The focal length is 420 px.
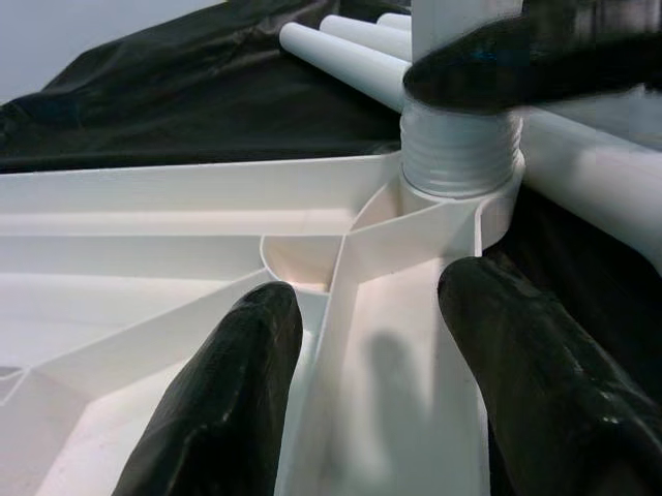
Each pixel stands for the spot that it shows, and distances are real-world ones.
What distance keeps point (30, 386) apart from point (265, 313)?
152mm

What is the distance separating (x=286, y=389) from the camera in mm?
86

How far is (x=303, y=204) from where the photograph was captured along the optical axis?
234 millimetres

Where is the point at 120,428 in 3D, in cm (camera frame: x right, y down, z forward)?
(-9.2, 7.7, 17.4)

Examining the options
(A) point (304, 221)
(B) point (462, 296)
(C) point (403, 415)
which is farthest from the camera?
(A) point (304, 221)

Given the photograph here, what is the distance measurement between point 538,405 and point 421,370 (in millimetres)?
99

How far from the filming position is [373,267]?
19.6 centimetres

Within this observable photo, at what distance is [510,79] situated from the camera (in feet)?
0.42

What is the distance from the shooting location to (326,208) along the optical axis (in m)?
0.23

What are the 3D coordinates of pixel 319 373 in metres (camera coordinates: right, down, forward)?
(-0.006, 0.046, 0.150)

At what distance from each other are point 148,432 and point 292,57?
41.3 centimetres

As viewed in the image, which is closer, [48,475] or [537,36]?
[537,36]

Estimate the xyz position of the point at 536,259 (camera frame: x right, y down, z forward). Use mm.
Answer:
(87, 5, 181)

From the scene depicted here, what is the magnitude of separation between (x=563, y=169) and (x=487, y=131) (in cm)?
3.8

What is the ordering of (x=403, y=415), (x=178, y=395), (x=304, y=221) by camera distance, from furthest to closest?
1. (x=304, y=221)
2. (x=403, y=415)
3. (x=178, y=395)

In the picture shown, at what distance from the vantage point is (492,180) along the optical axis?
178mm

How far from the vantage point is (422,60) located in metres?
0.16

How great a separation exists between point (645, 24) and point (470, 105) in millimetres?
55

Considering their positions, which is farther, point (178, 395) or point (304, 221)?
point (304, 221)

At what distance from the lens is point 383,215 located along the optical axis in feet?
0.69

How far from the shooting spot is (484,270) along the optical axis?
0.291 ft

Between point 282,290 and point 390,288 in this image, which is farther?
point 390,288

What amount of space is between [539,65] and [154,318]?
173 millimetres
